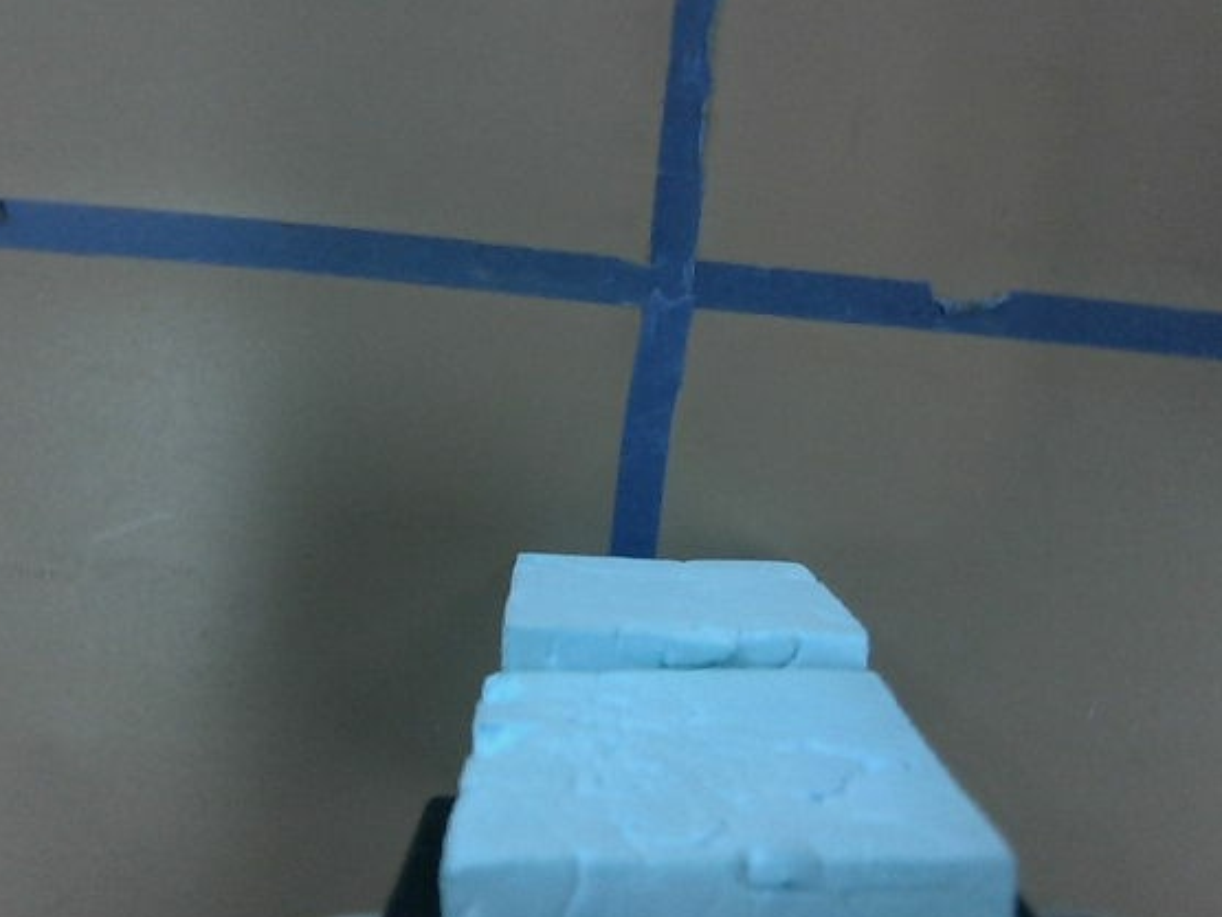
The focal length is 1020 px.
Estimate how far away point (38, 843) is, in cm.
22.6
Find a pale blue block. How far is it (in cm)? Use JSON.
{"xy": [719, 856], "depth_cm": 11.1}
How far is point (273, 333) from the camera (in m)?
0.21
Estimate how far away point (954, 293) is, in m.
0.21
